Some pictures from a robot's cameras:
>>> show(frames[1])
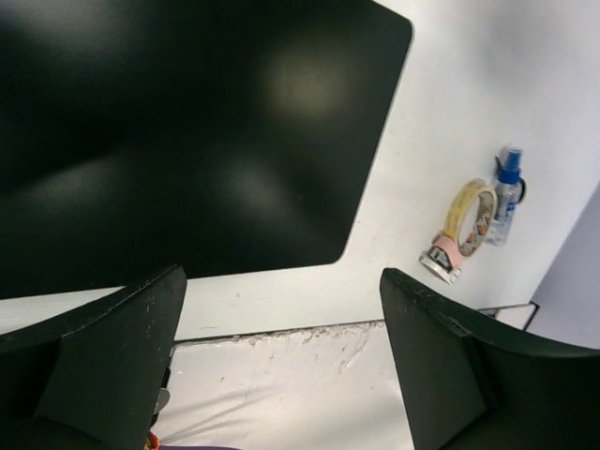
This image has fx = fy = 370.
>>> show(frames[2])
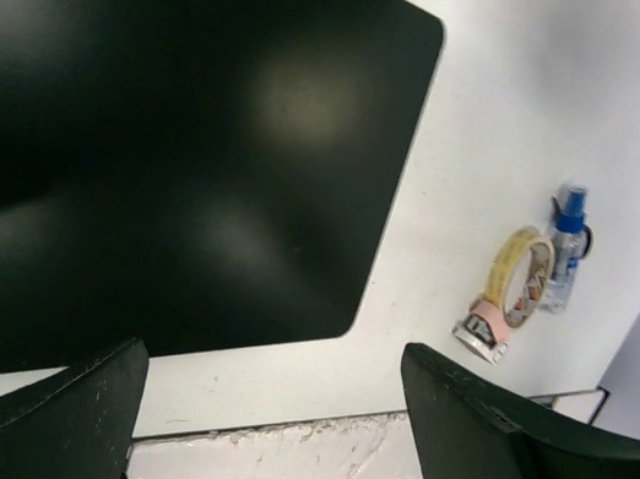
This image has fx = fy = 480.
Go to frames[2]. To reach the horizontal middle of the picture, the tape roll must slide left.
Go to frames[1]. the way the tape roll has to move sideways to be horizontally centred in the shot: left.
